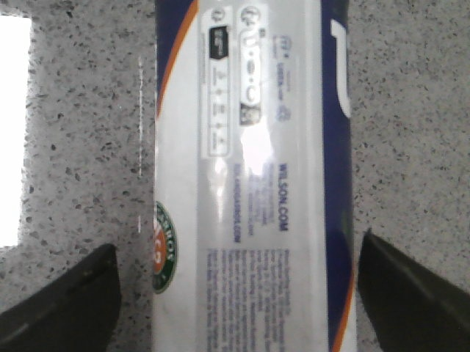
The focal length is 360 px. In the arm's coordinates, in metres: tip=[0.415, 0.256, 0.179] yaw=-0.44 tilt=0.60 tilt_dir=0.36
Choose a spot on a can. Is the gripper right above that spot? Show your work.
Can: at (253, 271)
Going straight down, the gripper lands at: (241, 266)
Error right in the image ≈ -0.015 m, after correcting for the viewing angle (in raw pixels, the point is right of the landing spot)
Error up in the image ≈ 0.008 m
Image right, in the arm's axes = (cos(yaw), sin(yaw)) = (cos(-0.44), sin(-0.44)) = (0.905, -0.426)
Image up, in the arm's axes = (-sin(yaw), cos(yaw)) = (0.426, 0.905)
Move = error right × image right + error up × image up = -0.015 × (0.905, -0.426) + 0.008 × (0.426, 0.905) = (-0.010, 0.014) m
Goal = tip + move = (0.415, 0.256) + (-0.010, 0.014) = (0.405, 0.270) m
Distance to move = √((-0.010)² + 0.014²) = 0.017 m
Lined up (within 0.02 m)? 0.017 < 0.02, so yes
